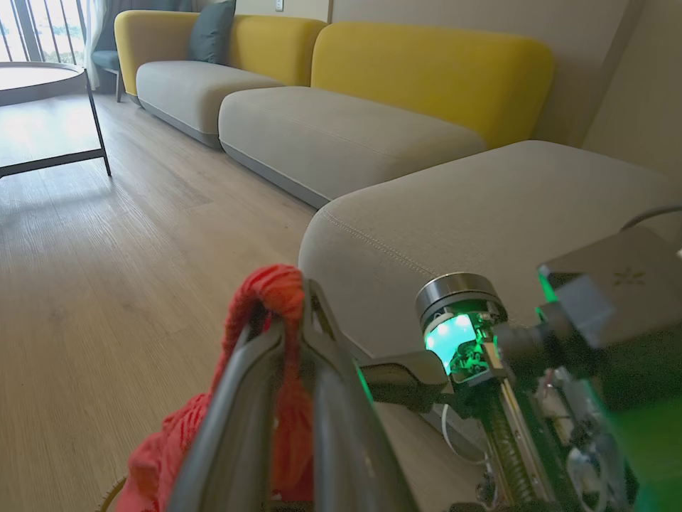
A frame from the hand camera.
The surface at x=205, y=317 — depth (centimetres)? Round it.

87 cm.

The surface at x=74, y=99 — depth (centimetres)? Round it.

247 cm.

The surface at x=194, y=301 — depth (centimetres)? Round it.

91 cm.

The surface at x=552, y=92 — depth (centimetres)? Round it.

150 cm.

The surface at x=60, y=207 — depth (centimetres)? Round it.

122 cm.

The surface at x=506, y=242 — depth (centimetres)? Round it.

63 cm.

